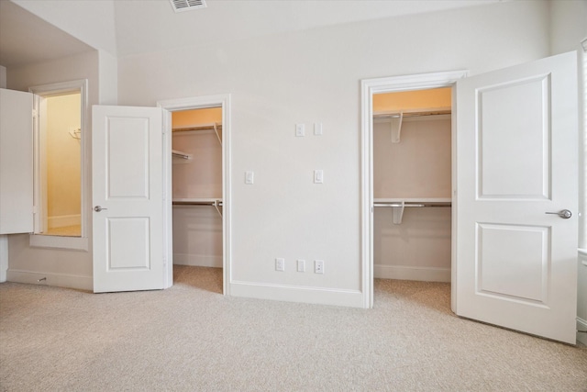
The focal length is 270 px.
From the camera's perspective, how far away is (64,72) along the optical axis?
3.12m

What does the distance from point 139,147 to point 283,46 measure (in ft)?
6.12

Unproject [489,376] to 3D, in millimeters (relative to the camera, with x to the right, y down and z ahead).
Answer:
(1100, 1015, 1501)

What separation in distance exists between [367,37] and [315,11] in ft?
1.77

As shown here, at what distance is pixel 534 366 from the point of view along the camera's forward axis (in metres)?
1.59

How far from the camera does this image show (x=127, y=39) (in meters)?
3.00

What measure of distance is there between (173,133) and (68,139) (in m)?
1.69

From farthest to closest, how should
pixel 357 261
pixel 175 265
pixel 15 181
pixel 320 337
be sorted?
pixel 175 265 → pixel 15 181 → pixel 357 261 → pixel 320 337

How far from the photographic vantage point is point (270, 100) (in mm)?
2701

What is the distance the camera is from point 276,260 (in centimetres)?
270

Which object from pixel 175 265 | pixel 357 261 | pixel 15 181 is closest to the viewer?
pixel 357 261

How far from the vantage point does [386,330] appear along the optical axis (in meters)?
2.04

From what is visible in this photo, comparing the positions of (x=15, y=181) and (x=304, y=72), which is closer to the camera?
(x=304, y=72)

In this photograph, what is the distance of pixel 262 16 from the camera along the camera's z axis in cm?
260

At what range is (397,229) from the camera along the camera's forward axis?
3381 mm

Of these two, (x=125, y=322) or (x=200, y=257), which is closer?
(x=125, y=322)

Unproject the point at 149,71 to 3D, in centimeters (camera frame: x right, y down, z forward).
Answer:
(-165, -142, 305)

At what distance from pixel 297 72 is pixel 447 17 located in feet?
4.52

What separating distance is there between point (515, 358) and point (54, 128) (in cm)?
582

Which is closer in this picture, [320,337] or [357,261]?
[320,337]

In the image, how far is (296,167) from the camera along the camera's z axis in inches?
104

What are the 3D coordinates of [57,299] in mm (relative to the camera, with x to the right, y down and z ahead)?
(-2382, 1045, 2695)

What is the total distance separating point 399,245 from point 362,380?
2.17m
